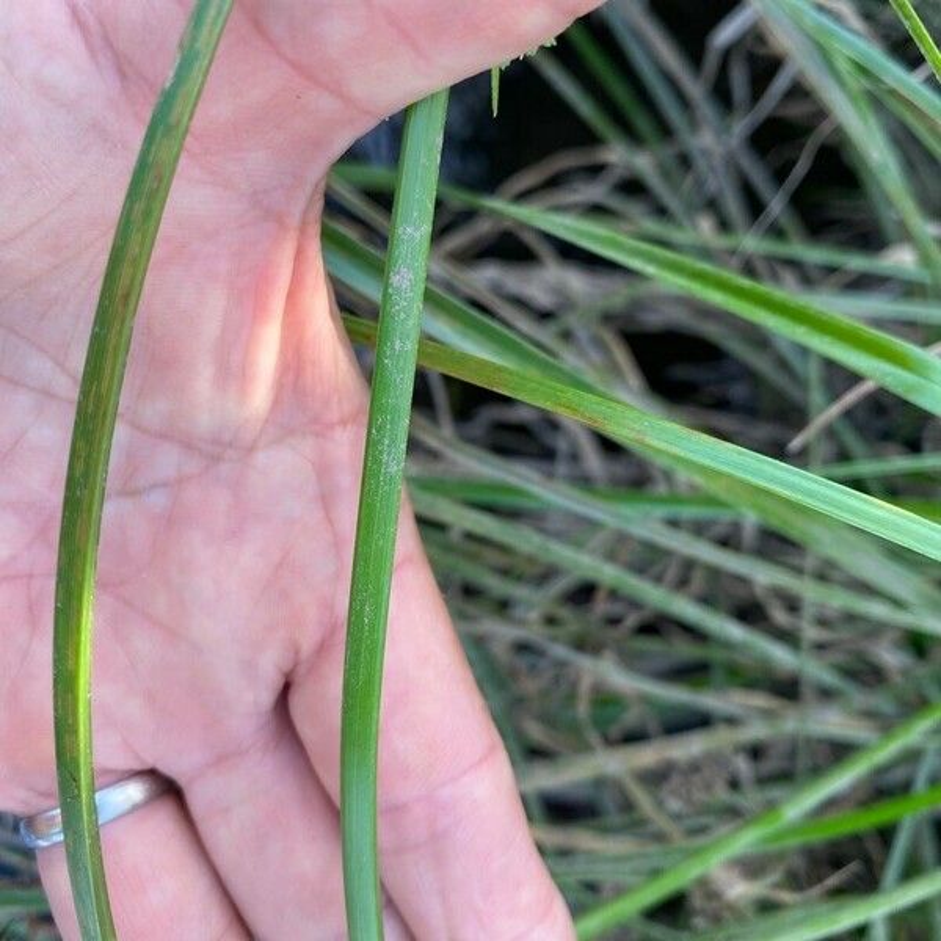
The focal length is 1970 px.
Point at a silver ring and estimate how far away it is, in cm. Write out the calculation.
Position in the image: (104, 803)
Endpoints: (21, 838), (167, 780)
Apparent span = sqrt((167 - 21)^2 + (838 - 780)^2) = 157 px
Physical span ≈ 2.1 cm
Distance from the camera = focal length * physical span / apparent span = 1970 * 2.1 / 157 = 26.4 cm
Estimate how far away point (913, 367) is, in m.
0.230
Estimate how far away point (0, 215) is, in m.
0.240
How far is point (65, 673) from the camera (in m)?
0.206
